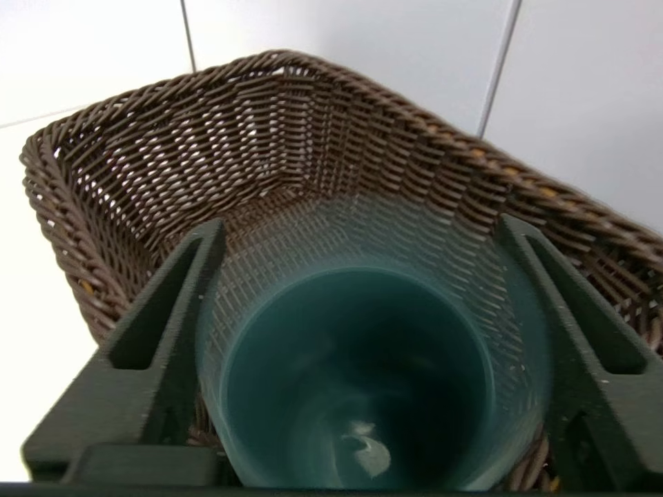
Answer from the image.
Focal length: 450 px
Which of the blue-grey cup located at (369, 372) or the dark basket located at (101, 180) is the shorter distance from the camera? That's the blue-grey cup.
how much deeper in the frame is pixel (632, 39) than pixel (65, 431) 100 millimeters behind.
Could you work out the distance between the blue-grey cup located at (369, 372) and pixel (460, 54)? Straight line: 164 millimeters.
